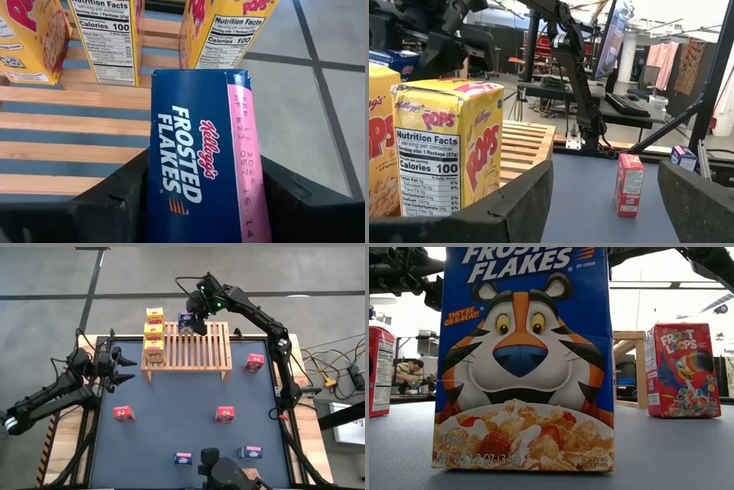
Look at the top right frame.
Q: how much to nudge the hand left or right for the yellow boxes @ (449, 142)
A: 3.4 inches left, approximately.
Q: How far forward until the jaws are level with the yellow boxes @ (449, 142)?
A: 0.8 inches along the approach axis.
